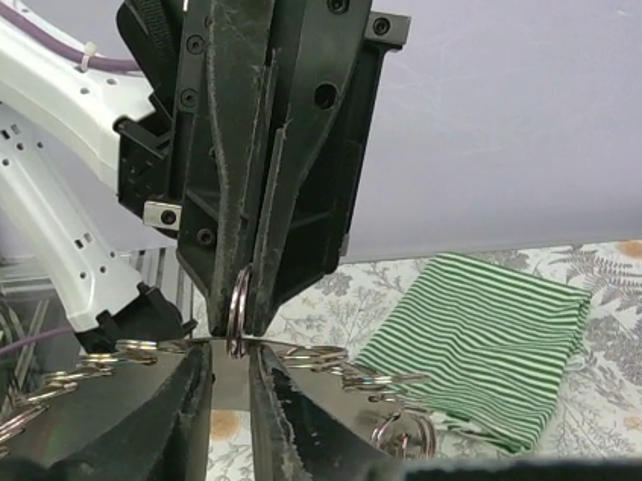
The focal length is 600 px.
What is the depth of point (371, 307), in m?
0.721
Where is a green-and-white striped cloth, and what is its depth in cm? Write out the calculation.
Location: (494, 333)
Endpoints: (394, 309), (561, 378)
Apparent size = √((561 - 394)² + (378 - 309)²) = 181 px
True size ≈ 18.6 cm
Distance from the camera = focal length × true size / apparent size = 600 × 18.6 / 181 = 61.7 cm
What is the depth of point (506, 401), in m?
0.569
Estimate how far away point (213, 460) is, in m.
0.564
